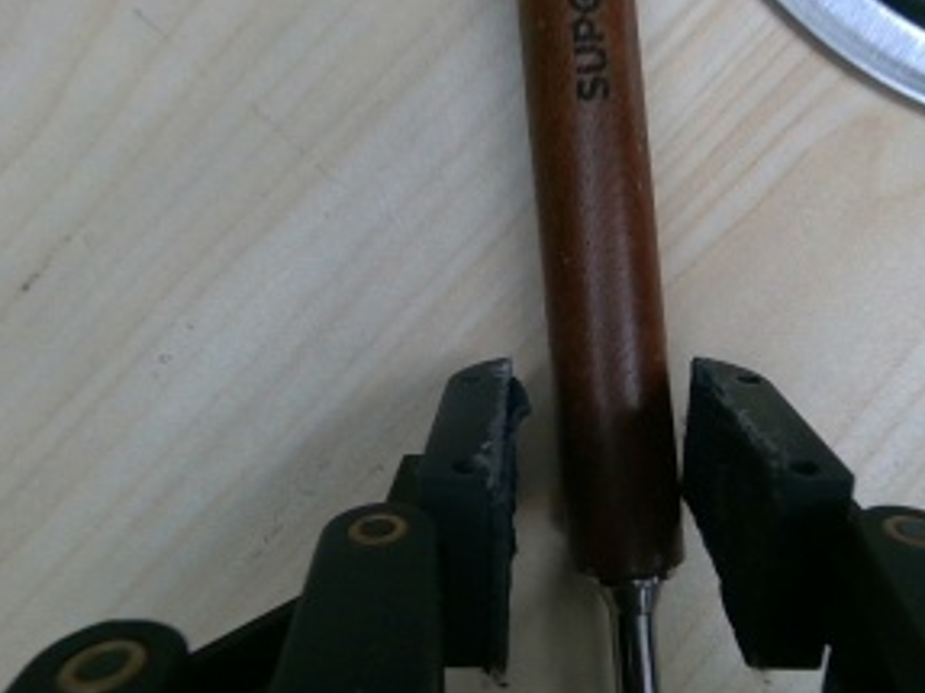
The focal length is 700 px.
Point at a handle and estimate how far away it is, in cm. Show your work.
Location: (607, 278)
Edge pixels: (547, 286), (656, 276)
Size in the image = √((656 − 547)² + (286 − 276)²) = 109 px
Actual size ≈ 1.4 cm
Depth = focal length × actual size ÷ size in the image = 700 × 1.4 ÷ 109 = 9.0 cm
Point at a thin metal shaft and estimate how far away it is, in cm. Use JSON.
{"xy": [639, 665], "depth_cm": 9.0}
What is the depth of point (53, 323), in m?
0.12
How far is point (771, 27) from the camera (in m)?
0.12
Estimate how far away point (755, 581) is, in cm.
7.5
